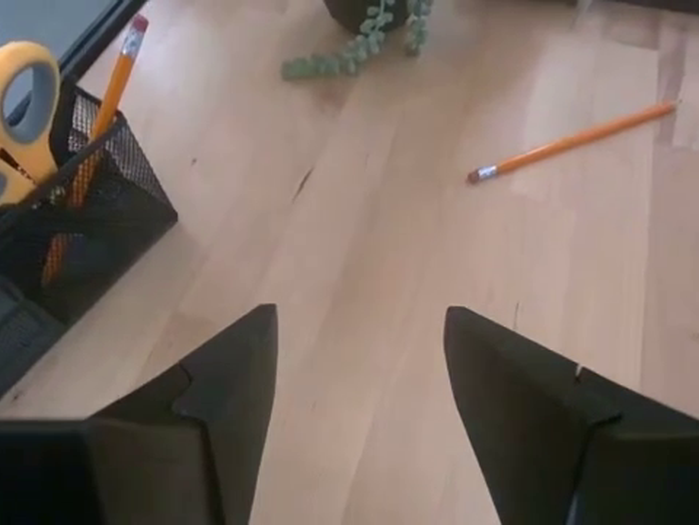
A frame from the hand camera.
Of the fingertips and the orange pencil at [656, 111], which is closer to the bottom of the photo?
The fingertips.
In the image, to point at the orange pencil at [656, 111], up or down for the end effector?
Up.
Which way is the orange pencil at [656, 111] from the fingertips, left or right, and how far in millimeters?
Right 252 millimeters.
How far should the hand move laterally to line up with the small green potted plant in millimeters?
Right 33 millimeters.
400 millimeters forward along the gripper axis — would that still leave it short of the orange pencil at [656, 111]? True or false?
False.
